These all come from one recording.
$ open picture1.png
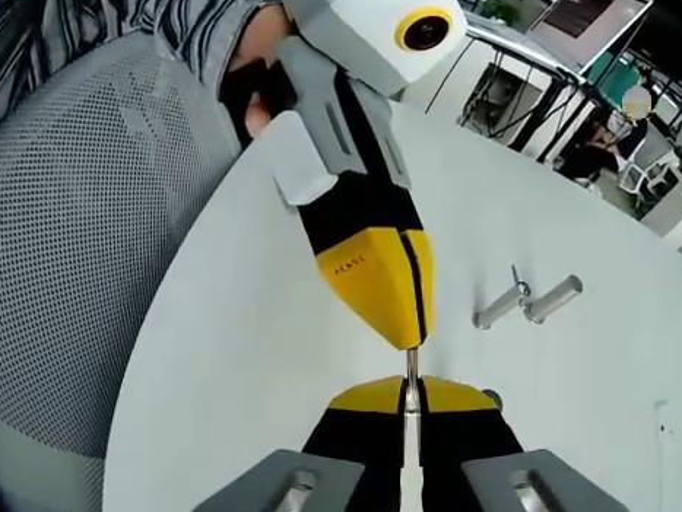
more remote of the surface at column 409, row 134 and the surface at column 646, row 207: the surface at column 646, row 207
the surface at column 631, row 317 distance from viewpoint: 291mm
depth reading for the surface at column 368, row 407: 87mm
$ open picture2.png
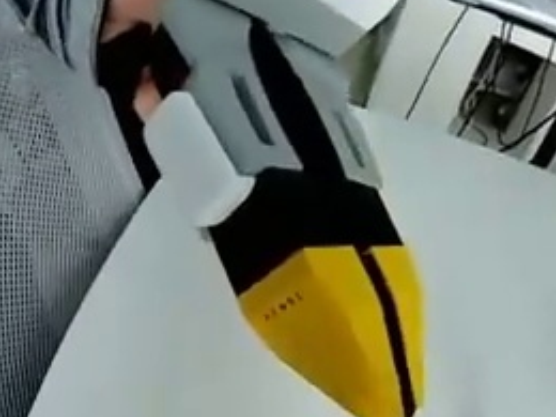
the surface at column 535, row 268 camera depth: 335mm
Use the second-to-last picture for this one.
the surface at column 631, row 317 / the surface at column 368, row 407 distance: 453mm
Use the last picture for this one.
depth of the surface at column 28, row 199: 239mm
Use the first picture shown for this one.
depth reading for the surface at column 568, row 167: 1733mm
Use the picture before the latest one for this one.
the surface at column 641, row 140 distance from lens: 1280mm
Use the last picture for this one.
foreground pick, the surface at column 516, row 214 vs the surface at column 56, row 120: the surface at column 56, row 120
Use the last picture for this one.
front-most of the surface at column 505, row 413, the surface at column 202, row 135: the surface at column 202, row 135
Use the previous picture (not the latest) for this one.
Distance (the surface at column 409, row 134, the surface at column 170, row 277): 343mm
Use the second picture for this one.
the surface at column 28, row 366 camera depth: 228mm
